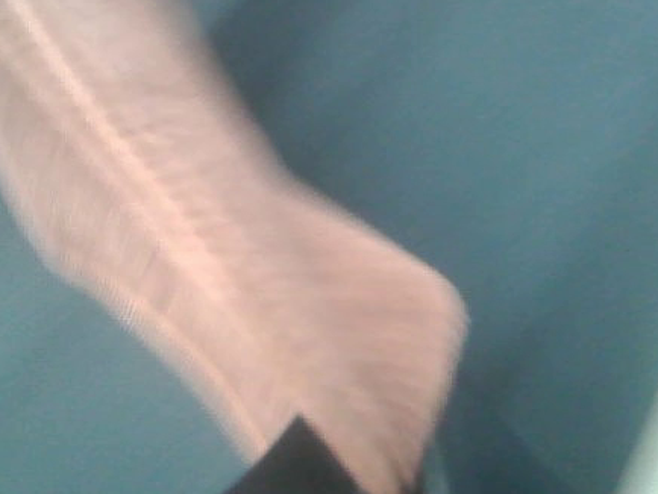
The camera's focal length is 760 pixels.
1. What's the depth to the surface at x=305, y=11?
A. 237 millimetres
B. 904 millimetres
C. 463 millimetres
C
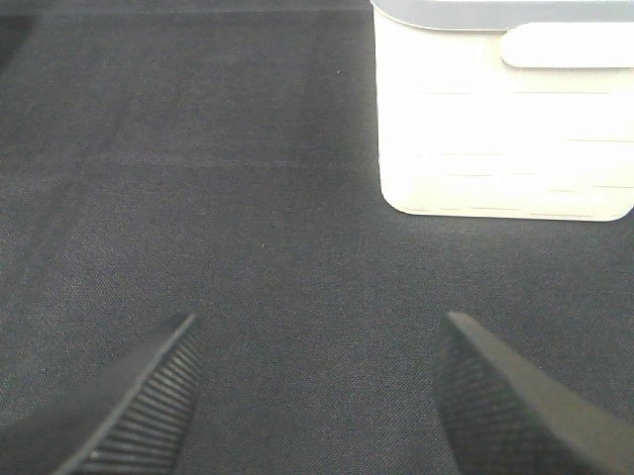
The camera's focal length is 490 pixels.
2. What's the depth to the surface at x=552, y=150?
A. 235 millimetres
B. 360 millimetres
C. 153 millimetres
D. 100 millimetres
B
